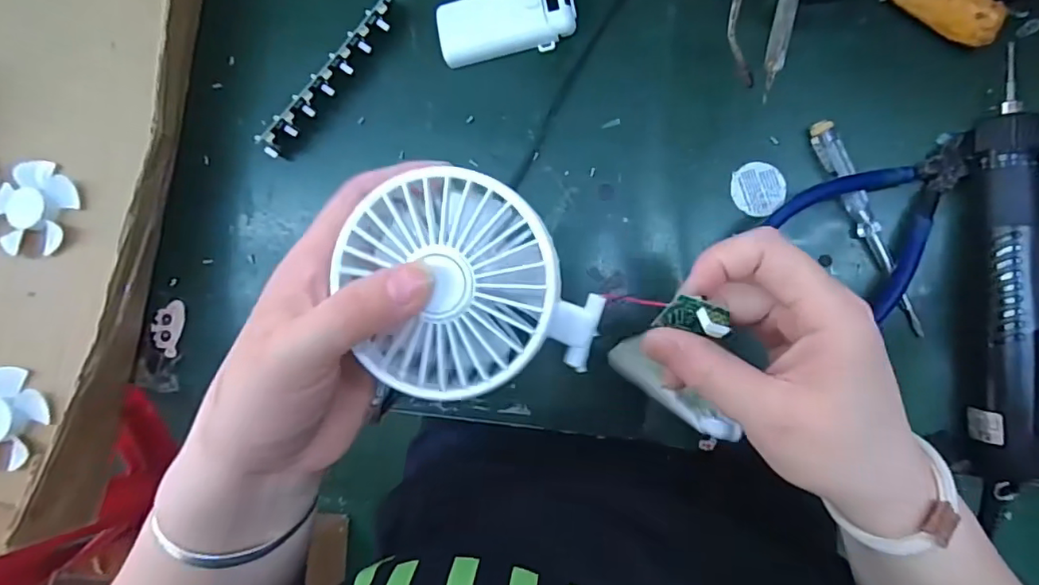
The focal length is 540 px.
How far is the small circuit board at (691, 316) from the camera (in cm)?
22.9
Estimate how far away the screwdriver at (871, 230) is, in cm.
33.2
